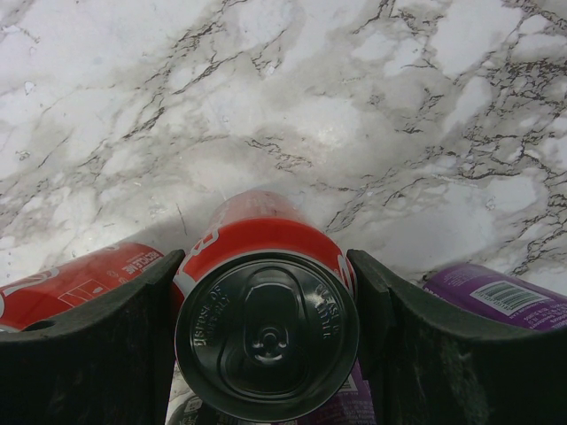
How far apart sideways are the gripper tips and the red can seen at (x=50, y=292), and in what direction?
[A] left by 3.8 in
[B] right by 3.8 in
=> A
